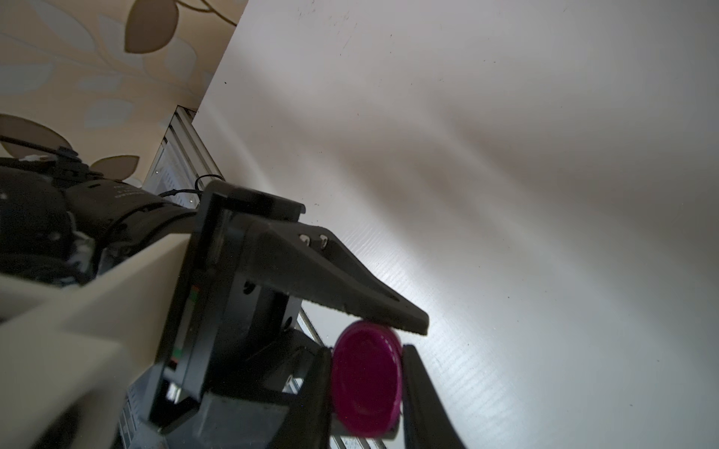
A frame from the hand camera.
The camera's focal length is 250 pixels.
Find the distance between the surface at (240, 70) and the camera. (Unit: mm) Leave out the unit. 402
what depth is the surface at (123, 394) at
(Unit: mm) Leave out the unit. 66
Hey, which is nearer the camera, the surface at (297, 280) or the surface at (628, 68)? surface at (297, 280)
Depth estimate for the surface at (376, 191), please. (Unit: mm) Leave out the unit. 276
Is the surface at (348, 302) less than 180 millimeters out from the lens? yes
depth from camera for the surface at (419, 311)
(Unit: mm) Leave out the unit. 105
